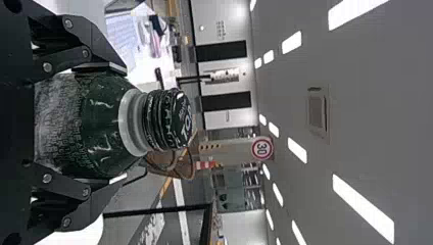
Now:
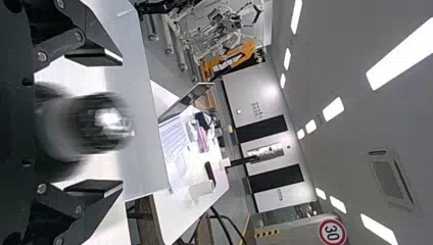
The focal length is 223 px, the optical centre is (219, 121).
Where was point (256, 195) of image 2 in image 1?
[206, 114]
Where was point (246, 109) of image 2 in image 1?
[210, 27]
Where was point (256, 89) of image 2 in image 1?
[224, 6]
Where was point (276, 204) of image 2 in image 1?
[222, 124]
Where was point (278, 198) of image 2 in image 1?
[225, 119]
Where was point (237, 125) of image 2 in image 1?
[198, 42]
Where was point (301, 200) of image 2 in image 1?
[245, 123]
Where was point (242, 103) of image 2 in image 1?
[206, 19]
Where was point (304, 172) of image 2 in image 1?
[253, 99]
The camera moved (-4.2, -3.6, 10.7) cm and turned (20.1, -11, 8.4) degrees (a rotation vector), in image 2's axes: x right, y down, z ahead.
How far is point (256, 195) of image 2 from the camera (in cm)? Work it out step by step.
In image 1: (206, 114)
Lens distortion: small
Without the rotation = (206, 114) rotated by (-20.1, 11, -8.4) degrees = (255, 194)
Disparity in x = 255 - 256 = -1 px, too small to triangulate
Estimated depth ≈ 807.4 cm
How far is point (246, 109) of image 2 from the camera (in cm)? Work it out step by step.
In image 1: (210, 27)
Lens distortion: small
Without the rotation = (210, 27) rotated by (-20.1, 11, -8.4) degrees = (245, 109)
Disparity in x = 245 - 246 = -1 px, too small to triangulate
Estimated depth ≈ 811.7 cm
